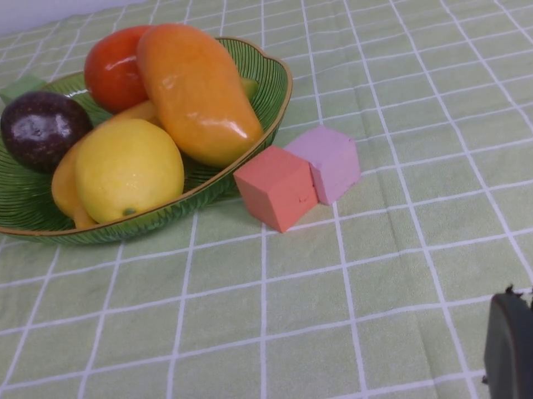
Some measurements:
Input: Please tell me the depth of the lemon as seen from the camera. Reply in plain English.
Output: It's 12.0 in away.
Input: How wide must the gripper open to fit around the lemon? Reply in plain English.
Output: Looks like 2.5 in.
